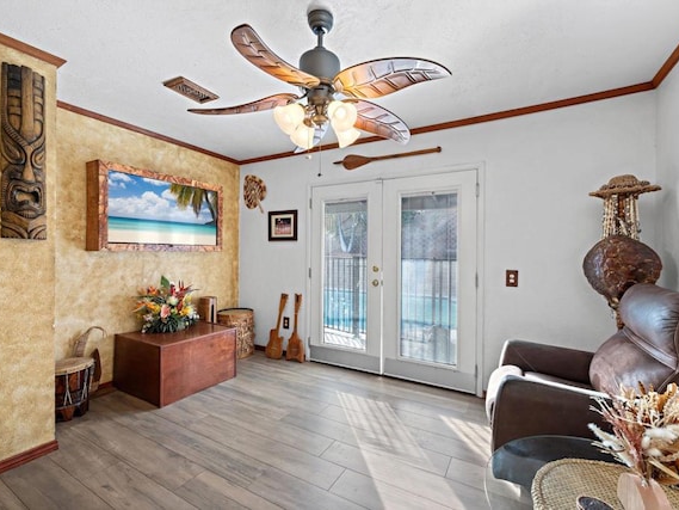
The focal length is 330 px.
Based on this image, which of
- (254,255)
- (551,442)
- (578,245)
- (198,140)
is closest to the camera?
(551,442)

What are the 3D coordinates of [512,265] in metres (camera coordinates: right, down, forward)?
(1.46, 0.09, 2.76)

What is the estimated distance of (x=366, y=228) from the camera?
3.46m

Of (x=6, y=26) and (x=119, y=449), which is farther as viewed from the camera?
(x=119, y=449)

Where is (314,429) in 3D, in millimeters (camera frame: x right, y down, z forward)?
(-175, 1242, 2382)

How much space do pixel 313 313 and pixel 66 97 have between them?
2.88 m

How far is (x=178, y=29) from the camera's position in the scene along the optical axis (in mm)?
1809

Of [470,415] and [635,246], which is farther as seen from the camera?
[470,415]

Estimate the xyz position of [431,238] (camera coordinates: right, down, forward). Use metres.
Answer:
(0.87, -0.16, 3.13)

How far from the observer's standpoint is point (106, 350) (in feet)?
10.0

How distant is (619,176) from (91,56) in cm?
351

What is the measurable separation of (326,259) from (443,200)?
1.43 metres

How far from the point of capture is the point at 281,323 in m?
4.02

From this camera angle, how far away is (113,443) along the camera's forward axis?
2207mm

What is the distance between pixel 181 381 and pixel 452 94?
125 inches

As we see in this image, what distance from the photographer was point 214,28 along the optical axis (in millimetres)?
1791

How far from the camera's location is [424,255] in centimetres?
317

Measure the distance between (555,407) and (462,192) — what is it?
6.32ft

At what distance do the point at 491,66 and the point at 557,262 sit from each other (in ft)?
5.07

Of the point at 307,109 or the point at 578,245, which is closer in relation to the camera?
the point at 307,109

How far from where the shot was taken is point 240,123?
3.10m

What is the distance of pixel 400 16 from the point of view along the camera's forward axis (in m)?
1.66

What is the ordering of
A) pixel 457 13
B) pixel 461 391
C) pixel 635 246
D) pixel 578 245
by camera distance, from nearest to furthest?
pixel 457 13
pixel 635 246
pixel 578 245
pixel 461 391
